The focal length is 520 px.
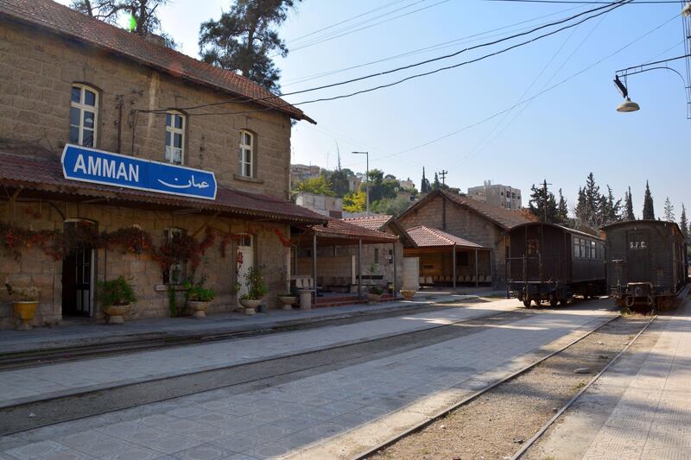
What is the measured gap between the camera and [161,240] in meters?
15.4

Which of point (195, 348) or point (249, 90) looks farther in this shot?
point (249, 90)

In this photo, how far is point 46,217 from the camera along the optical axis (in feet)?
41.7

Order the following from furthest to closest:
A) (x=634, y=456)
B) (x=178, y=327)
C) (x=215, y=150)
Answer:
(x=215, y=150)
(x=178, y=327)
(x=634, y=456)

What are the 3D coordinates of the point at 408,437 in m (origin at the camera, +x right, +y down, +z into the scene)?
(0.66, 2.15, 5.34)

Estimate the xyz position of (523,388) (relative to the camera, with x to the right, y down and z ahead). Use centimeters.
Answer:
(261, 232, 755)

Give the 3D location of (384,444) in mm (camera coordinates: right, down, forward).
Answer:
(383, 2087, 5039)

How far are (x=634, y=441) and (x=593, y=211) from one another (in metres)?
79.4

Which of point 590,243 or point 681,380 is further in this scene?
point 590,243

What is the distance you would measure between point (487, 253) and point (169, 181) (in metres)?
27.0

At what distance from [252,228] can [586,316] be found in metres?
12.2

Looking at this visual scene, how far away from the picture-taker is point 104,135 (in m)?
14.4

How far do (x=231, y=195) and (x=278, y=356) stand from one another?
325 inches

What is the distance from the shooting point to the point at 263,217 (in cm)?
1733

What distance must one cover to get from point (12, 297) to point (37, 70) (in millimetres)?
5631

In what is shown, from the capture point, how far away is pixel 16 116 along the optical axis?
12.4m

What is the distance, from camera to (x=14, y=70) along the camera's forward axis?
40.9ft

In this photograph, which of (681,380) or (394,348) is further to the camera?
(394,348)

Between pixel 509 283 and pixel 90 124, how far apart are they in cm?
1726

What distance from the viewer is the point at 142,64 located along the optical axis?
1525cm

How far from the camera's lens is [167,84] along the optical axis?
1627 centimetres

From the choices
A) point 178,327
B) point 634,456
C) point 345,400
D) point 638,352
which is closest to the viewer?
point 634,456

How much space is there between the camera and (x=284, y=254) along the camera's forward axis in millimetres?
19734
